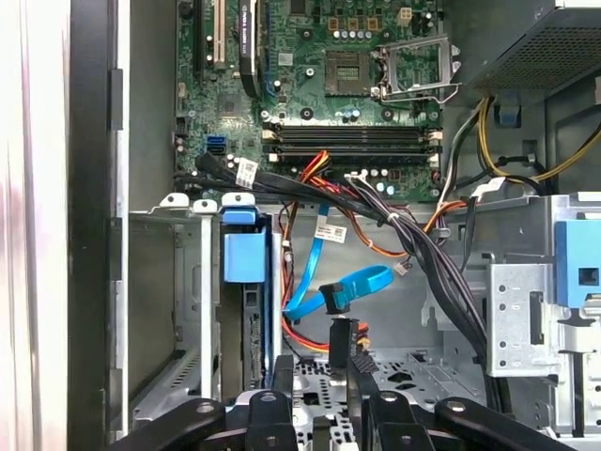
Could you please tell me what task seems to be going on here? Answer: Working inside an open computer
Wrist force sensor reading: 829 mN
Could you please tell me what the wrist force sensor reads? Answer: The wrist force sensor reads 829 mN.
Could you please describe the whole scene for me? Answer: The photo looks into an open desktop computer case, with a green circuit board at the top and bundles of black and coloured cables running across the middle. There are blue plastic parts on the left and right, along with bare metal brackets and panels. Black gripper parts reach in from the bottom edge.
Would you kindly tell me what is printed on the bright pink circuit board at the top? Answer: The circuit board is green, not pink.
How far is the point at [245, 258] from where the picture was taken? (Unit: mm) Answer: The depth of the point at [245, 258] is 200 millimetres.
